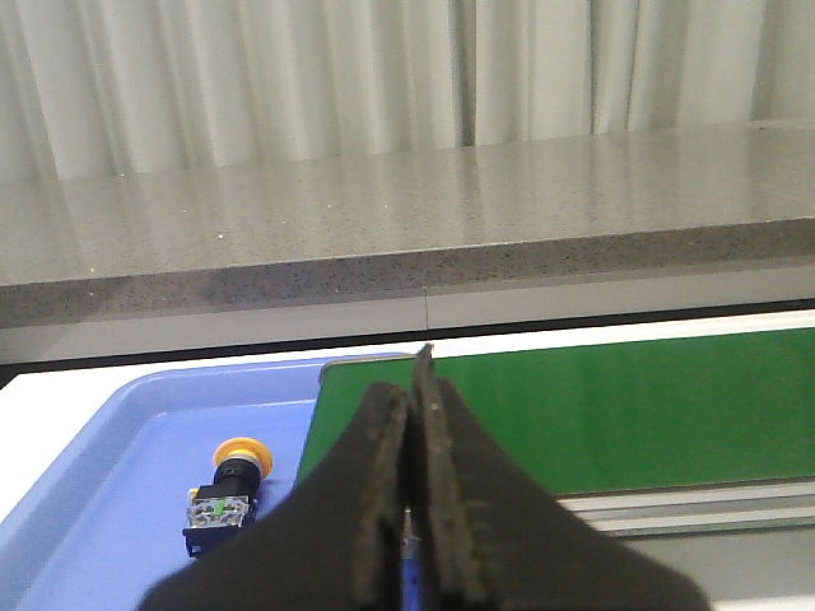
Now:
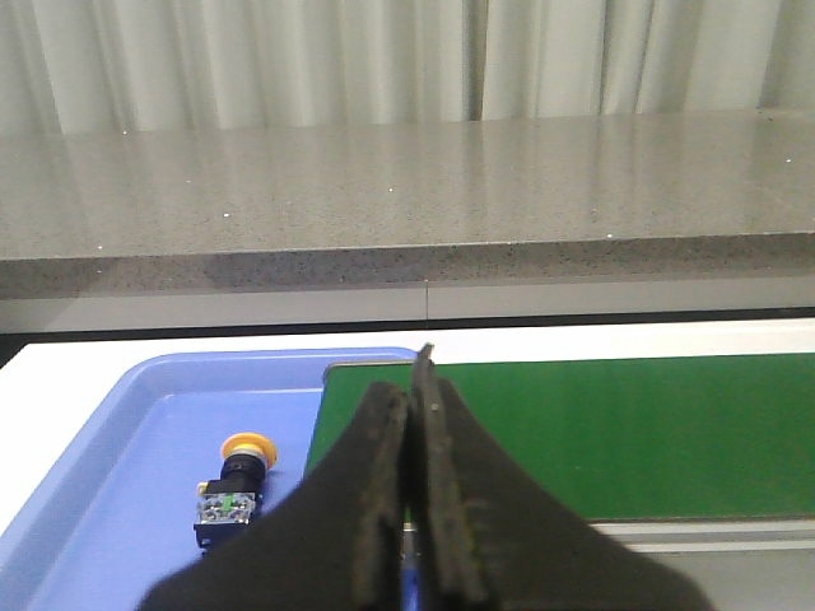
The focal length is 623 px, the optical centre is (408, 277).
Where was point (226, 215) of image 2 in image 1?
[220, 236]
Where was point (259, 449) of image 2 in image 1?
[253, 454]
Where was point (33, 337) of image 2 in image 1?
[25, 367]
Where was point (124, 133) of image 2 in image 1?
[121, 176]
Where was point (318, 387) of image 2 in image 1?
[313, 396]
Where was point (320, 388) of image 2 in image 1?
[315, 395]
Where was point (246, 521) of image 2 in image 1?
[239, 524]
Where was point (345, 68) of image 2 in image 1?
[338, 102]
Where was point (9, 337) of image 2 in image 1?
[0, 369]
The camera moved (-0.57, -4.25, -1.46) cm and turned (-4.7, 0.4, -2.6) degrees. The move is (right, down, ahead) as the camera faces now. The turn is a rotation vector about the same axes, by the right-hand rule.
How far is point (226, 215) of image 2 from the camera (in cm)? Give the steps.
Same point in image 1: (220, 236)
Lens distortion: small
Corrected for the turn = (220, 236) rotated by (4.7, -0.4, 2.6) degrees = (217, 175)
Parallax in y = 175 - 215 = -40 px
Pixels from centre = 175 - 277 = -102 px
Depth = (focal length * move down - pixels from centre * move ahead) / parallax = (623 * (-4.25) - (-102) * (-1.46)) / (-40) = (-2647.75 - 148.92) / (-40) = -2796.67 / (-40) = 69.9 cm
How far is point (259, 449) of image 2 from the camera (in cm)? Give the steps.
Same point in image 1: (253, 454)
Lens distortion: small
Corrected for the turn = (253, 454) rotated by (4.7, -0.4, 2.6) degrees = (245, 393)
Parallax in y = 393 - 449 = -56 px
Pixels from centre = 393 - 277 = 116 px
Depth = (focal length * move down - pixels from centre * move ahead) / parallax = (623 * (-4.25) - 116 * (-1.46)) / (-56) = (-2647.75 - (-169.36)) / (-56) = -2478.39 / (-56) = 44.3 cm
